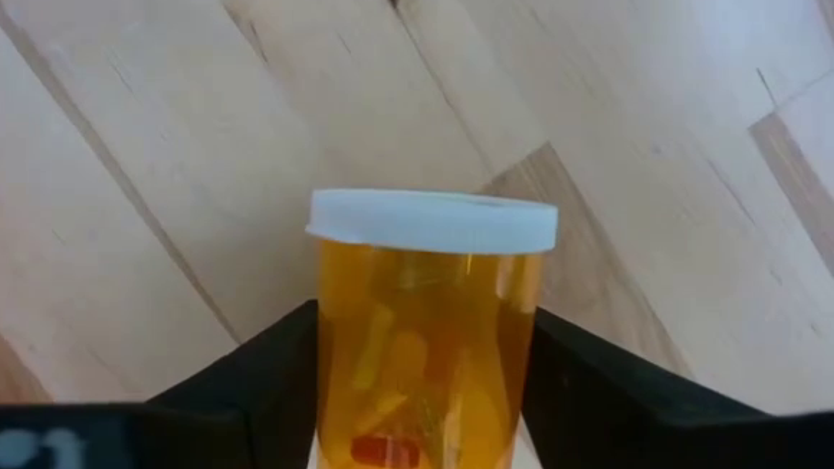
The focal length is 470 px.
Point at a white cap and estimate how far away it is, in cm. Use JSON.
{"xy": [413, 220], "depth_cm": 6.8}
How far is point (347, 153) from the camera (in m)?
0.110
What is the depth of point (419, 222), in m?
0.068
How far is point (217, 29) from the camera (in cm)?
10.6
